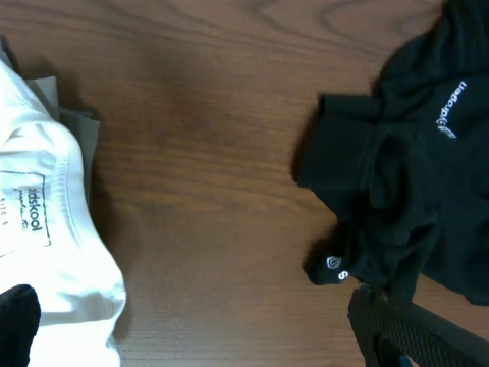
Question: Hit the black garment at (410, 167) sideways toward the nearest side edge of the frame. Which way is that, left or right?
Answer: right

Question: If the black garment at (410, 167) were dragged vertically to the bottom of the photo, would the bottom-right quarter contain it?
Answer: yes

